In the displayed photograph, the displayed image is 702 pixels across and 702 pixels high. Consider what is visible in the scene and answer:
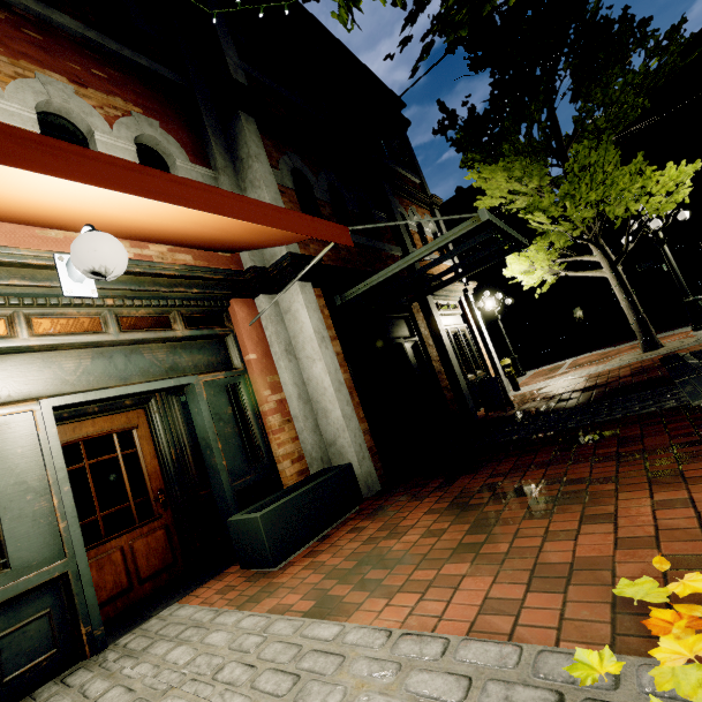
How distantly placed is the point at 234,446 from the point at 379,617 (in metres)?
2.86

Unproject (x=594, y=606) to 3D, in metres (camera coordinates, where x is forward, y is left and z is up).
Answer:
(1.65, -1.10, -1.15)

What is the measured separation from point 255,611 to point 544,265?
33.7ft

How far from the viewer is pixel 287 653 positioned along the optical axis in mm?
2065

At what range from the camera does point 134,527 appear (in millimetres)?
4339

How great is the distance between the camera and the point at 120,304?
3.96 metres

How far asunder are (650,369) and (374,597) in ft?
23.3

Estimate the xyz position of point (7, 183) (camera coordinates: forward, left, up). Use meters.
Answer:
(2.38, 2.20, 1.07)

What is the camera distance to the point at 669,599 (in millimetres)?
1498

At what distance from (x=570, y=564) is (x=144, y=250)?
4.87m

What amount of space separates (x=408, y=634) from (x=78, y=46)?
692 centimetres

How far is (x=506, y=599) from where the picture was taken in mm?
1913

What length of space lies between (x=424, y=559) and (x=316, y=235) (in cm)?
286

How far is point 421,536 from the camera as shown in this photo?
3.05 m

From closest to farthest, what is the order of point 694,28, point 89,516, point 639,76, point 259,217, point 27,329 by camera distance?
point 259,217 < point 27,329 < point 89,516 < point 639,76 < point 694,28

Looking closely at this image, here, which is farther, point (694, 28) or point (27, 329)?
point (694, 28)

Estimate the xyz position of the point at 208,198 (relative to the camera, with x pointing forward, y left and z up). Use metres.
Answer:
(2.62, 1.01, 1.08)

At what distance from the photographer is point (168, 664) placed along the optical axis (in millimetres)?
2383

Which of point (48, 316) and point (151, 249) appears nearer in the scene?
point (48, 316)

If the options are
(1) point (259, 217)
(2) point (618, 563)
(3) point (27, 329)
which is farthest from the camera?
(3) point (27, 329)

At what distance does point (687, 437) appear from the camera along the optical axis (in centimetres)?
315

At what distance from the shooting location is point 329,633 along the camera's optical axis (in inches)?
83.1
